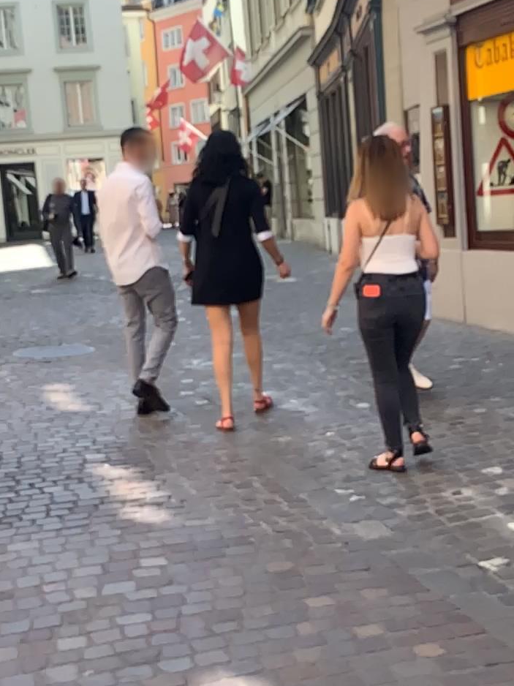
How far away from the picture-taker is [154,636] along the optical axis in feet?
11.6

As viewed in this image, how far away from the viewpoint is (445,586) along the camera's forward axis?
3.88m

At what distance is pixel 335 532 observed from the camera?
4.53m

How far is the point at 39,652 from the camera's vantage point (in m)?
3.47

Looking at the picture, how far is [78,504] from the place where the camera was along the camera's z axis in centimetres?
503

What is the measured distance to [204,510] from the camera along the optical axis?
4880 mm

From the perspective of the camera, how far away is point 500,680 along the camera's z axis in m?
3.13
